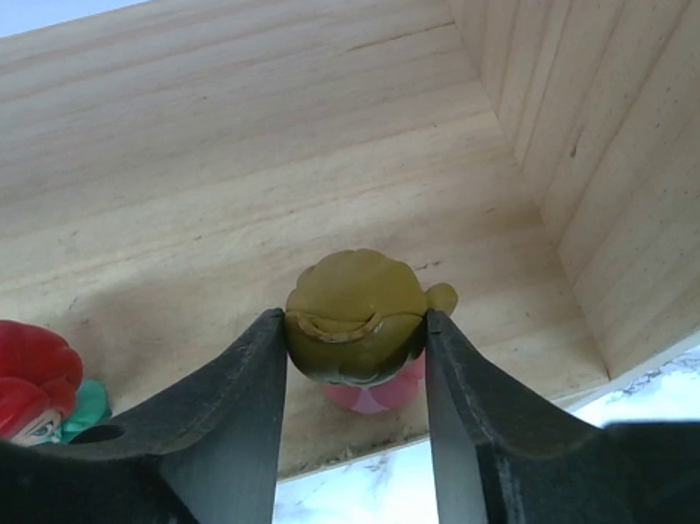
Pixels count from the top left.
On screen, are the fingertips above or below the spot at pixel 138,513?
above

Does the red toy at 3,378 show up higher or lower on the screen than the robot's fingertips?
lower

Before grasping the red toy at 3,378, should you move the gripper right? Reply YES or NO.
NO

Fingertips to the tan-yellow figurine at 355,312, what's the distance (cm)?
2.4

